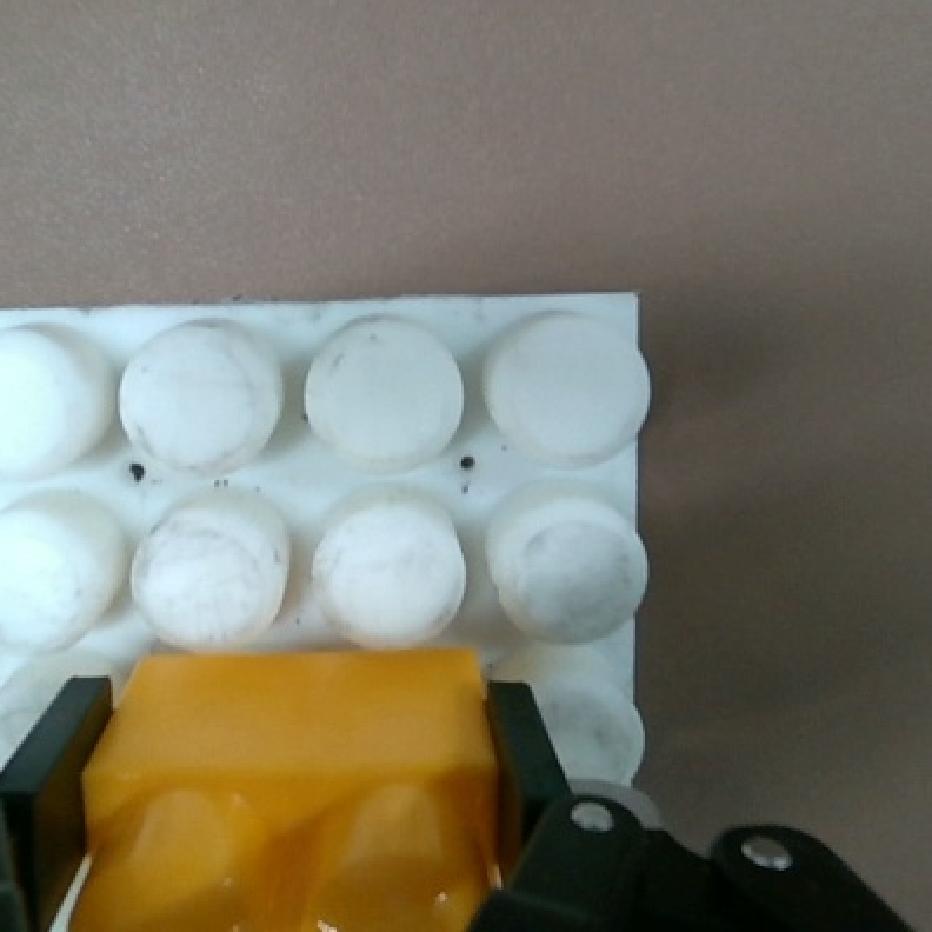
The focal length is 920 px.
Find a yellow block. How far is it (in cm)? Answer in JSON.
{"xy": [278, 791], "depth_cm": 12.9}
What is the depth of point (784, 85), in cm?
17.0
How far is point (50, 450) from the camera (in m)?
0.158
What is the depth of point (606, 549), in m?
0.162
